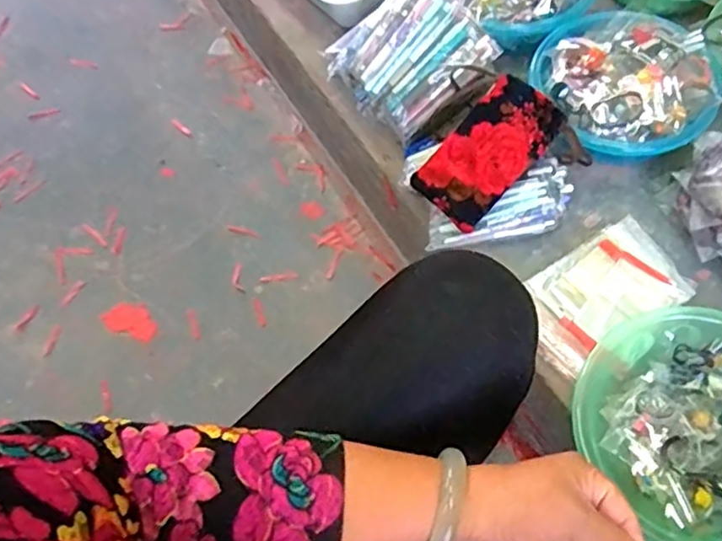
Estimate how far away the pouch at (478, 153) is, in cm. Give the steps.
Opposite edges: (541, 92), (439, 209)
Actual size ≈ 17.8 cm
Size in pixels = √((541 - 439)² + (209 - 92)²) = 155 px
Focal length ≈ 650 px
Distance = focal length · actual size / size in pixels = 650 · 17.8 / 155 = 74.6 cm
